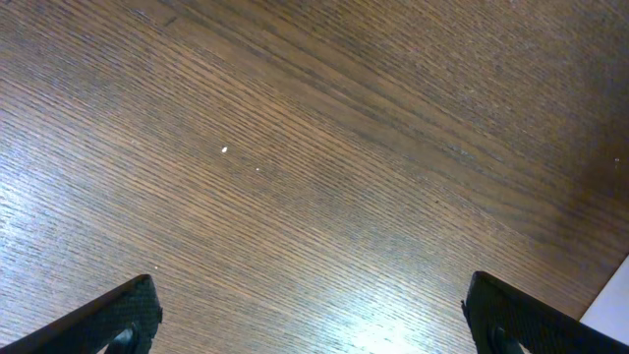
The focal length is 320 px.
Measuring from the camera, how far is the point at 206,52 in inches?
5.64

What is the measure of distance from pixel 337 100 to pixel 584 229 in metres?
0.163

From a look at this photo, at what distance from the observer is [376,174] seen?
0.536 feet

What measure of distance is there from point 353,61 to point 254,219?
0.091 meters

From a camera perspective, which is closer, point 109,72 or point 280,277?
point 109,72

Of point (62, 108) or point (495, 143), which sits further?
point (495, 143)

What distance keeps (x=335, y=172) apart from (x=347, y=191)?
1.2 centimetres

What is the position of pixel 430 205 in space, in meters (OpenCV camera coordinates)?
(0.061, 0.015, 0.170)

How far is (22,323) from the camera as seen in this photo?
158 millimetres

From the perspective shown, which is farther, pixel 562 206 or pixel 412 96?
pixel 562 206

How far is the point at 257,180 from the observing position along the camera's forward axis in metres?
0.157

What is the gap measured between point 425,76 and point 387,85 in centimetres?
1.9

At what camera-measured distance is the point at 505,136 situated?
16.6 centimetres

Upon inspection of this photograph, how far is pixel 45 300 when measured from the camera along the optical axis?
15.7 cm

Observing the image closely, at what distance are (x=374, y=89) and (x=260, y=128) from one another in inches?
2.28

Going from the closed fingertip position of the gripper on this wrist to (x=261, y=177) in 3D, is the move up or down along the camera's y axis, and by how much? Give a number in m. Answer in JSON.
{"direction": "up", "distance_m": 0.034}

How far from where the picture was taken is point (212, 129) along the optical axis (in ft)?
0.493

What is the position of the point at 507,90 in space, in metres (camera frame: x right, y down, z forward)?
(0.098, -0.044, 0.162)

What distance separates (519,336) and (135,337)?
0.095m

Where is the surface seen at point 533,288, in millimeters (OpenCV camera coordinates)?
(129, 66, 188)

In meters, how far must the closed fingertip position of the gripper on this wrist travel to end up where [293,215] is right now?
0.070

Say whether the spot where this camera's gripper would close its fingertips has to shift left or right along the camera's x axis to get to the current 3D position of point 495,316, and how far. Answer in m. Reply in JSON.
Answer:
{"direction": "right", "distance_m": 0.047}

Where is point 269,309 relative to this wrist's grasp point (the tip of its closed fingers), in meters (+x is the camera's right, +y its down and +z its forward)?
(-0.024, 0.037, 0.077)

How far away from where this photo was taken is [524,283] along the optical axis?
0.610 feet

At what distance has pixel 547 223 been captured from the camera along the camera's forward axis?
180mm
